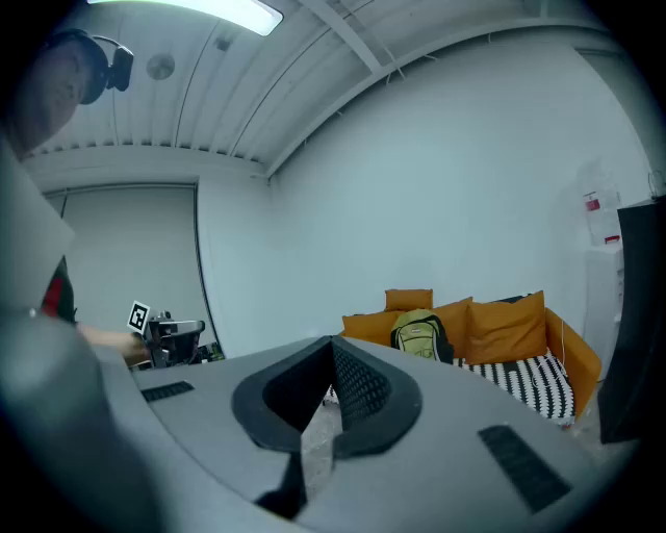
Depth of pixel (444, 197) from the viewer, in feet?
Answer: around 2.9 feet
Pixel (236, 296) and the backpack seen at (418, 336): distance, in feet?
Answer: around 5.8 feet
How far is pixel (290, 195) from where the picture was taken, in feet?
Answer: around 6.4 feet
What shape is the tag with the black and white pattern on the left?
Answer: The tag is square.
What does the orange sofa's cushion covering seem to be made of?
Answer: Some kind of fabric
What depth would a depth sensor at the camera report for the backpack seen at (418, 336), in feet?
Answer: around 2.4 feet
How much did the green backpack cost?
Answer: Can't tell from the photo
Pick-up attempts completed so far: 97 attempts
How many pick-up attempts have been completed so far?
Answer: 97 attempts
